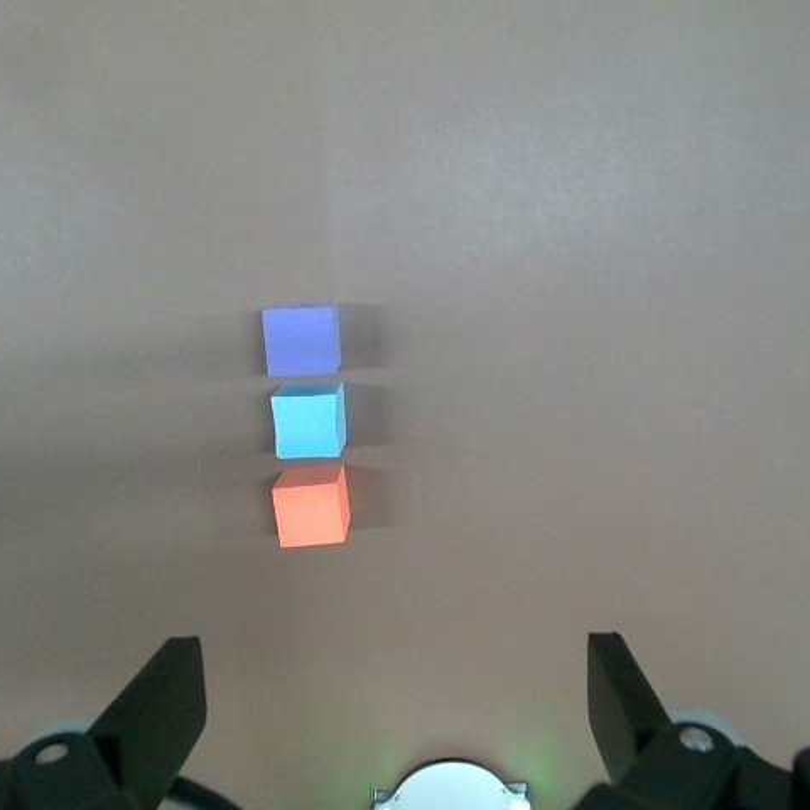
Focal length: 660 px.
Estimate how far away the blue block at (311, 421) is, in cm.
60.4
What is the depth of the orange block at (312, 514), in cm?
65.1
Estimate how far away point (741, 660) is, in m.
0.746
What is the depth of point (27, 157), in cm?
60.0
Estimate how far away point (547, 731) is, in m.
0.764
